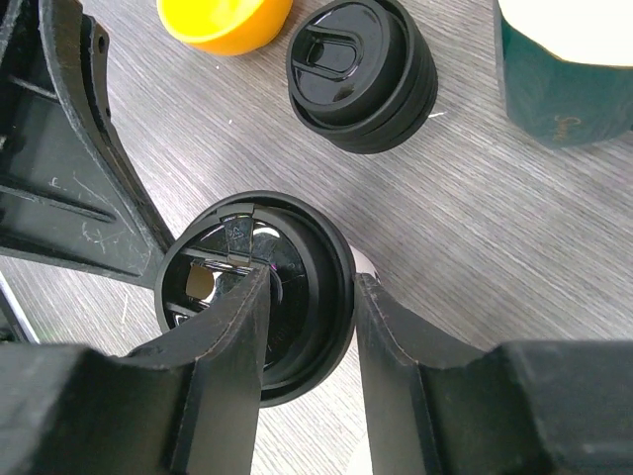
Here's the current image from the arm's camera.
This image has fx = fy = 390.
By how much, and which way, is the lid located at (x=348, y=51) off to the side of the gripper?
0.8 inches right
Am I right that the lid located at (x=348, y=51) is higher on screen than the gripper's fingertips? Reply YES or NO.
YES
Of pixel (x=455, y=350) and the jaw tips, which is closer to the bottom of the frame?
pixel (x=455, y=350)
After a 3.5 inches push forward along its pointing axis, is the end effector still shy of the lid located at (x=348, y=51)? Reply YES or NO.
YES
